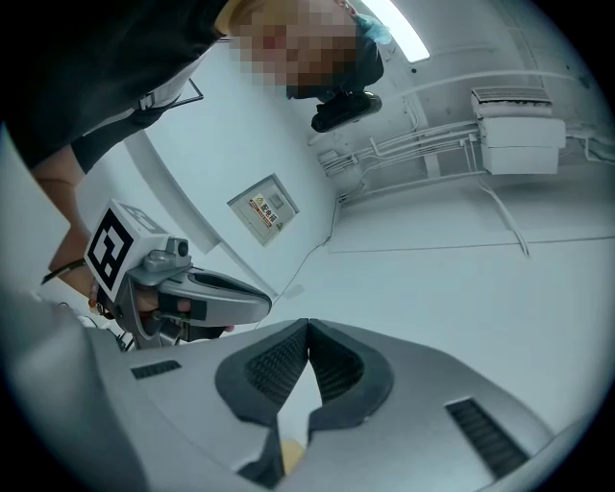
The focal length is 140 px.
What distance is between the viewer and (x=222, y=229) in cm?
93.8

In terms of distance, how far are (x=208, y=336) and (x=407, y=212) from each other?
65.31 inches

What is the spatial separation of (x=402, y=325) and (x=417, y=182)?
1502mm

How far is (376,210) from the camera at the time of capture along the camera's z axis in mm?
1619

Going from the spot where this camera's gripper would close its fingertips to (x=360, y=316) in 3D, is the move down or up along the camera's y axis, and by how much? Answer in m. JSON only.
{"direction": "down", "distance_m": 0.379}

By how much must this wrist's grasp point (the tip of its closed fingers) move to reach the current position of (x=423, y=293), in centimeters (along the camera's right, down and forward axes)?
(66.8, 21.8, 59.7)

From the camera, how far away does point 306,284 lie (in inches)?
50.97

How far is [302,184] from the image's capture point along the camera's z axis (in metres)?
1.514

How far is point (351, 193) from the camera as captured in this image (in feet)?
6.064

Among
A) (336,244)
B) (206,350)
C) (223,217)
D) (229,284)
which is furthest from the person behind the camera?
(336,244)

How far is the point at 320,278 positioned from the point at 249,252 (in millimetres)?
651

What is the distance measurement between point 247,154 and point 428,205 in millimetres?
1776

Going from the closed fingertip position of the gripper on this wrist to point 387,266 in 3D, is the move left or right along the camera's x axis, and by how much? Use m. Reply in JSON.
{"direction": "right", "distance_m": 0.579}

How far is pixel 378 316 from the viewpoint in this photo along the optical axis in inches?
30.21

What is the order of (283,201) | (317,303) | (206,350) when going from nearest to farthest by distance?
(206,350), (317,303), (283,201)

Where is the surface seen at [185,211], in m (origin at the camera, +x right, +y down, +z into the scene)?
(-0.876, -0.250, 0.831)

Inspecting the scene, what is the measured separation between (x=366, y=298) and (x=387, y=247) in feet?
1.596

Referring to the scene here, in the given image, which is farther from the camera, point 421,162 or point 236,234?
point 421,162

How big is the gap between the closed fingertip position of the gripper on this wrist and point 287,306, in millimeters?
1241

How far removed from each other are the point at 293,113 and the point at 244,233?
1734 millimetres

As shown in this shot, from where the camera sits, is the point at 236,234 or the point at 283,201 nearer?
the point at 236,234

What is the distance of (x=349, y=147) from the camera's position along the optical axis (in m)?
1.521

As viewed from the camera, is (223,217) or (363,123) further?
(363,123)

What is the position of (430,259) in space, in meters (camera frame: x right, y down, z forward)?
(0.813, 0.086, 0.821)

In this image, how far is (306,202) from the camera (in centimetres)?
153.5

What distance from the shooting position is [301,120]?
1.549 metres

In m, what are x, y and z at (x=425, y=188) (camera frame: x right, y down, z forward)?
(1.280, -0.650, 1.306)
